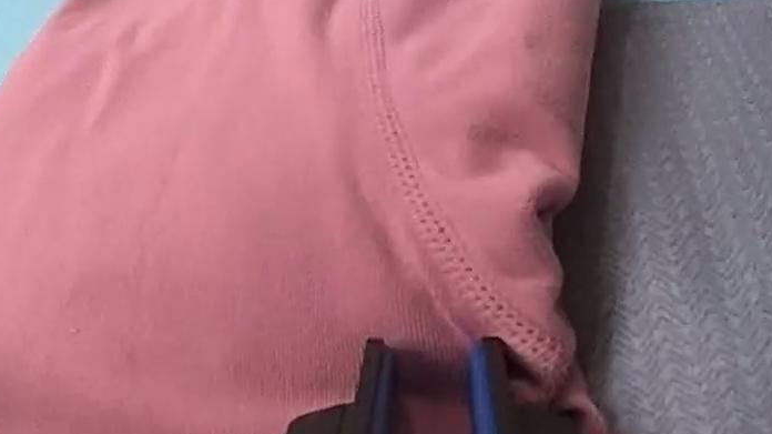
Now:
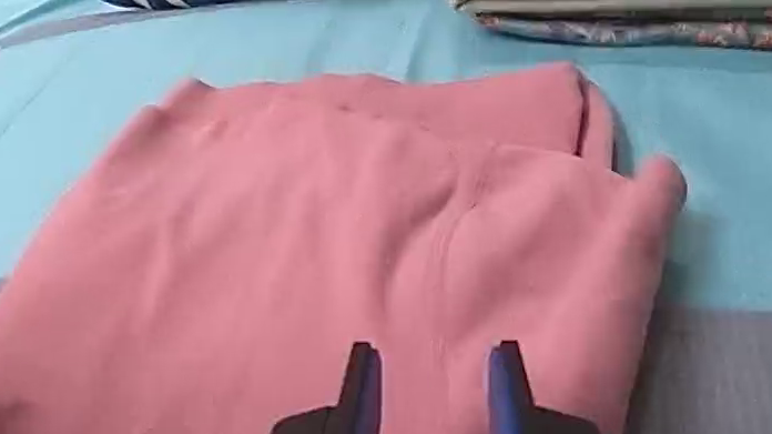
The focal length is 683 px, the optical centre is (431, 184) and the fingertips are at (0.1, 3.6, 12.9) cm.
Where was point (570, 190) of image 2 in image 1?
out of view
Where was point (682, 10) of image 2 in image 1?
out of view
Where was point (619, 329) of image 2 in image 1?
[568, 1]
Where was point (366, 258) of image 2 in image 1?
[302, 4]
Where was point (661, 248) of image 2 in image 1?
out of view
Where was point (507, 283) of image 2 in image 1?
out of view
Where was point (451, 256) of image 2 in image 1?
out of view
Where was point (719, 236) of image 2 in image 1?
out of view
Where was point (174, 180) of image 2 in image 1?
[123, 15]
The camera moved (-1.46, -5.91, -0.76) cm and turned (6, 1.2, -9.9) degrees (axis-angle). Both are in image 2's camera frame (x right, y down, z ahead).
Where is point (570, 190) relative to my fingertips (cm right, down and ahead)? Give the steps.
Same point in image 1: out of view, so can't triangulate
Depth ≈ 22.5 cm
Right of the camera = (x − centre x) × depth / focal length = (570 − 431) × 22.5 / 683 = 4.6 cm
Down from the camera = (y − centre y) × depth / focal length = (190 − 184) × 22.5 / 683 = 0.2 cm
From the fingertips = (right, down, depth) − fingertips = (4.6, 0.2, 22.5) − (0.1, 3.6, 12.9) = (4.5, -3.4, 9.6) cm
If I closed now, would that point be between the fingertips? no
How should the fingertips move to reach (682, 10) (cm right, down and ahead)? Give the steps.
Same point in image 1: out of view, so can't triangulate
Depth ≈ 30.7 cm
Right of the camera ≈ 12.2 cm
Down from the camera ≈ -8.4 cm
From the fingertips = (right, down, depth) − fingertips = (12.2, -8.4, 30.7) − (0.1, 3.6, 12.9) = (12.1, -12.0, 17.8) cm
If I closed now, would that point be between the fingertips? no
